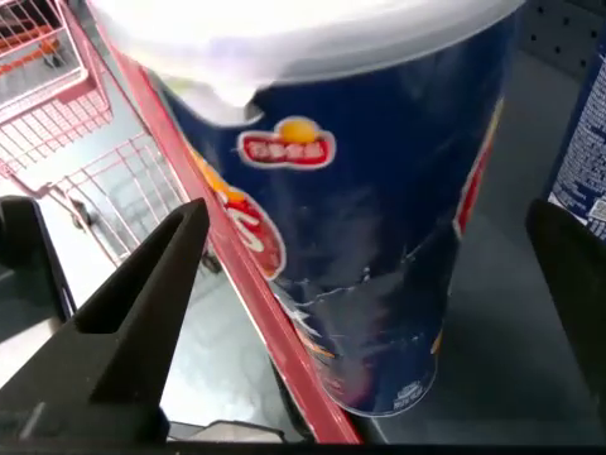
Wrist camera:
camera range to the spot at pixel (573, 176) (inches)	7.6
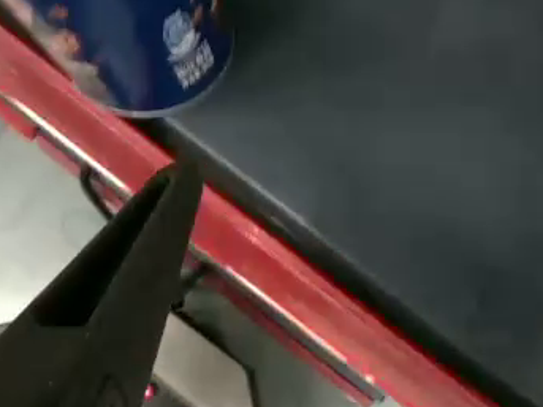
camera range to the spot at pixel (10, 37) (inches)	8.7
